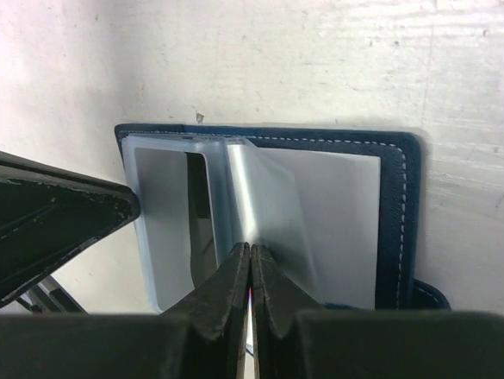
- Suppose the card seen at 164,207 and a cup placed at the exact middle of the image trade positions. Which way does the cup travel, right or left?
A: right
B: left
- B
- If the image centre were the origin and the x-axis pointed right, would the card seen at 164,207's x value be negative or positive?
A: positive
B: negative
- B
